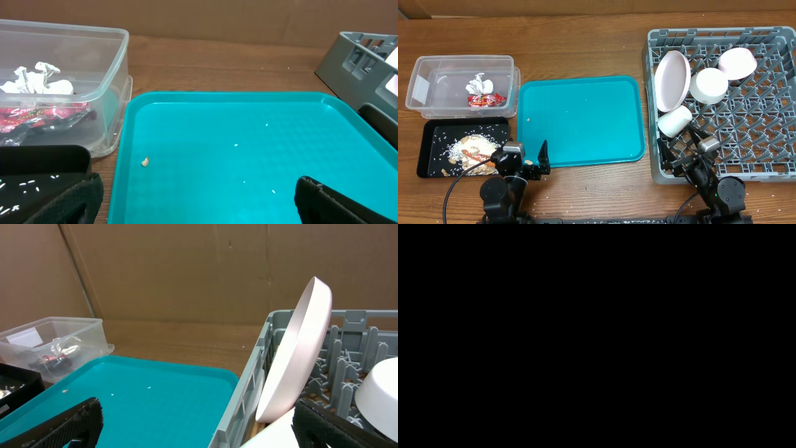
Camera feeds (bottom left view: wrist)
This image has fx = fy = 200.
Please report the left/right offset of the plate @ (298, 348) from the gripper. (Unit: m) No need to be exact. Best guess: 0.08 m right.
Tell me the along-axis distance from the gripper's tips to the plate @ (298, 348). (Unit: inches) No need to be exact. Roughly 3 in.
